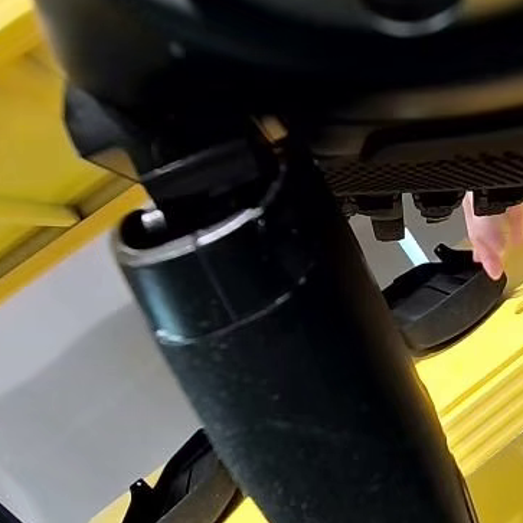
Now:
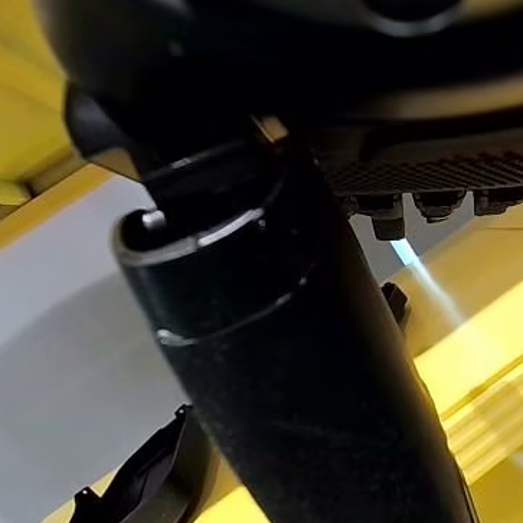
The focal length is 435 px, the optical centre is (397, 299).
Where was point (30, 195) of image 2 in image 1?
[79, 217]
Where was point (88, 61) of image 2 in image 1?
on the gripper
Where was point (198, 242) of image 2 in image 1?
on the gripper
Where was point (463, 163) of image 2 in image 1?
on the gripper
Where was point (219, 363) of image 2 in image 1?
on the gripper
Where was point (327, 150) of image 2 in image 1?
on the gripper
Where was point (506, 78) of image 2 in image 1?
on the gripper
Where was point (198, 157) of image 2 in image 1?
on the gripper
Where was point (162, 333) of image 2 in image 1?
on the gripper
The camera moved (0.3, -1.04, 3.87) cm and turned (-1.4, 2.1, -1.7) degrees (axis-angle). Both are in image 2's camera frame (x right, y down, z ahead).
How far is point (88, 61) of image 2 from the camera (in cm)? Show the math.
Same point in image 1: it moves with the camera, so can't triangulate
Depth ≈ 5.0 cm
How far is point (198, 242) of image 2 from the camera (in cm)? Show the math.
Same point in image 1: it moves with the camera, so can't triangulate
Depth ≈ 5.4 cm
